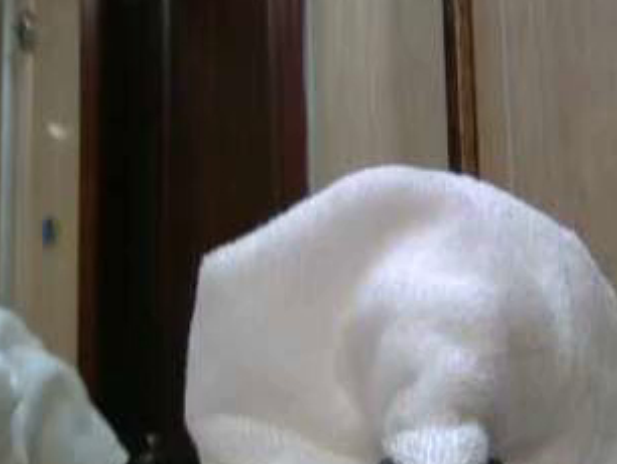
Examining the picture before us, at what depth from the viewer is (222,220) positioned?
1273 millimetres

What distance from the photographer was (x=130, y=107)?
153.1cm

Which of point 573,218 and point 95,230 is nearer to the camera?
point 573,218

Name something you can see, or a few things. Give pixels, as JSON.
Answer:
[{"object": "white towel", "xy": [420, 323]}]

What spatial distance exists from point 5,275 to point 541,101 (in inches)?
61.51

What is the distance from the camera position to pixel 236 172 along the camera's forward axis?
1.24m

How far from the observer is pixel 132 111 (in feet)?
5.01

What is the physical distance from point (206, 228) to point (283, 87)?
12.92 inches

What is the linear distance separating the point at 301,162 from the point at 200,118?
406mm

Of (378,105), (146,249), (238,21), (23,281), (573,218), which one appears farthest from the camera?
(23,281)

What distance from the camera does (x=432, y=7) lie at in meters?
0.87

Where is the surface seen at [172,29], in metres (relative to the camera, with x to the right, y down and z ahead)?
(-0.282, -0.325, 1.476)

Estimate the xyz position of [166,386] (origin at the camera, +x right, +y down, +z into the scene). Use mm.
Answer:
(-282, 236, 1391)

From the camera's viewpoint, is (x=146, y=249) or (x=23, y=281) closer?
(x=146, y=249)

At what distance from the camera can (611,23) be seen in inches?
26.58

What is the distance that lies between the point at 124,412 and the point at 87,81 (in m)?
0.55

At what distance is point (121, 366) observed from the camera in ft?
4.77

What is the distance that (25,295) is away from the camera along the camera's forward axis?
179.8 centimetres
